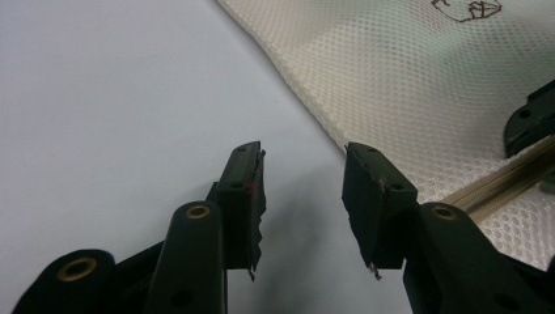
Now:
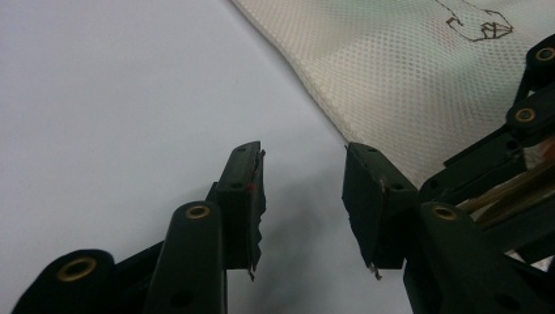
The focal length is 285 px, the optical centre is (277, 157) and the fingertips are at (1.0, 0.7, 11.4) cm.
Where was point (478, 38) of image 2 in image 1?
[465, 18]
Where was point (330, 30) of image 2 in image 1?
[309, 17]
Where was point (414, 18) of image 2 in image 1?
[397, 0]
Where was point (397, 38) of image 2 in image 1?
[379, 21]
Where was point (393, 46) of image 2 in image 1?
[375, 30]
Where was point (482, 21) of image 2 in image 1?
[469, 1]
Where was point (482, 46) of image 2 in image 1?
[469, 26]
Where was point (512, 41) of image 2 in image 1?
[501, 20]
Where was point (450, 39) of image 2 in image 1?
[436, 21]
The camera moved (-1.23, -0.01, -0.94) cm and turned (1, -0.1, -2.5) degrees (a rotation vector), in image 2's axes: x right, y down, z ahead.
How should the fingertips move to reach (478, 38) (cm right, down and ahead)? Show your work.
Same point in image 1: (465, 18)
Lens distortion: small
Corrected for the turn = (465, 18) rotated by (-1, 0.1, 2.5) degrees = (470, 32)
Disparity in x = 470 - 478 = -8 px, too small to triangulate
Estimated depth ≈ 20.1 cm
Right of the camera ≈ 14.3 cm
Down from the camera ≈ -8.5 cm
Offset = (right, down, depth) - fingertips = (14.3, -8.5, 20.1) - (1.0, 0.7, 11.4) = (13.3, -9.2, 8.7) cm
Would closing now pinch that exact spot? no
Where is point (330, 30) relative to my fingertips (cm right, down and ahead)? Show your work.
Same point in image 1: (309, 17)
Lens distortion: small
Corrected for the turn = (309, 17) rotated by (-1, 0.1, 2.5) degrees = (315, 25)
Disparity in x = 315 - 330 = -15 px
Pixels from centre = 315 - 277 = 38 px
Depth = (focal length × move right - pixels from centre × move ahead) / disparity = (285 × (-1.23) - 38 × (-0.94)) / (-15) = (-350.55 - (-35.72)) / (-15) = -314.83 / (-15) = 21.0 cm
Right of the camera = (x - centre x) × depth / focal length = (330 - 277) × 21.0 / 285 = 3.9 cm
Down from the camera = (y - centre y) × depth / focal length = (30 - 157) × 21.0 / 285 = -9.4 cm
Offset = (right, down, depth) - fingertips = (3.9, -9.4, 21.0) - (1.0, 0.7, 11.4) = (2.9, -10.1, 9.6) cm
Would closing now pinch that exact spot? no
